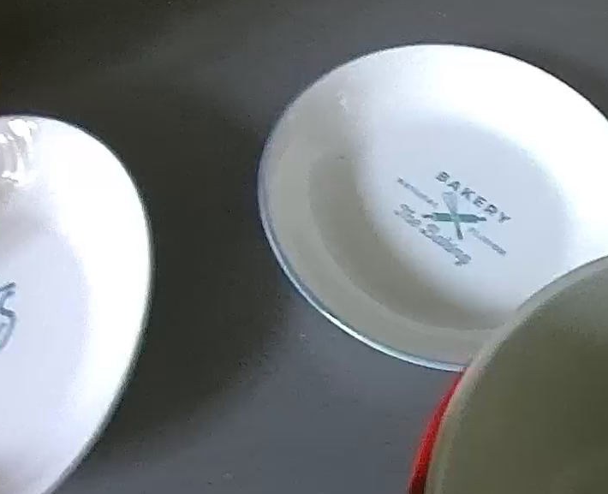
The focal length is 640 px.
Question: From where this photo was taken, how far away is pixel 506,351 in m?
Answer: 0.147 m.

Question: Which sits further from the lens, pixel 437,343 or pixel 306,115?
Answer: Pixel 306,115.

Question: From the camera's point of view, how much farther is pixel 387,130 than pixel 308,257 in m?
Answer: 0.045 m.

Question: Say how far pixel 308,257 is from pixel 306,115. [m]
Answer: 0.072 m.

